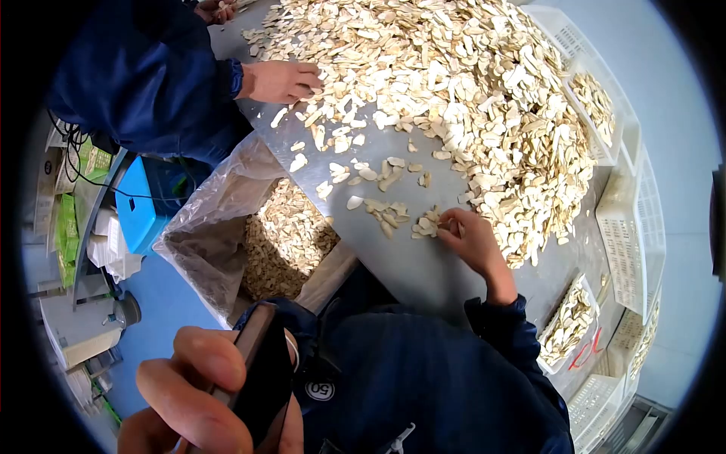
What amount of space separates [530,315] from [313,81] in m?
0.726

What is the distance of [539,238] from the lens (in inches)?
17.62

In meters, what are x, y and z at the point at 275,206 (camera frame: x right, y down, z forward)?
(-0.373, -0.067, 0.802)

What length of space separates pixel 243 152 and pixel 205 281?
348mm

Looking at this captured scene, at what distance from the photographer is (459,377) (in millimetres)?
189

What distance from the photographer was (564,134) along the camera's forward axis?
0.296m

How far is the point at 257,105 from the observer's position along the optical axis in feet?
1.297

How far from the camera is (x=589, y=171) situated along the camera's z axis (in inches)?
13.71

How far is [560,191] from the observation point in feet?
1.221

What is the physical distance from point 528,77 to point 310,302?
2.054 ft

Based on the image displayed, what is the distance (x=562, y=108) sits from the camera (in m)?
0.284

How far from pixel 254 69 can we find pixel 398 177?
0.326m

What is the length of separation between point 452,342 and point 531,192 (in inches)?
12.17

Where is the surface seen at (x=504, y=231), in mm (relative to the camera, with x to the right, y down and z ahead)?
(249, 13, 400)

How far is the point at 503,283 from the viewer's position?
11.87 inches

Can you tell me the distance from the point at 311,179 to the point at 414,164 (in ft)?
0.632

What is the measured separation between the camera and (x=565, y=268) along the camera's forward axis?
467 millimetres

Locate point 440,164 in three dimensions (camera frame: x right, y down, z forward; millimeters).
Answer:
(127, -116, 431)
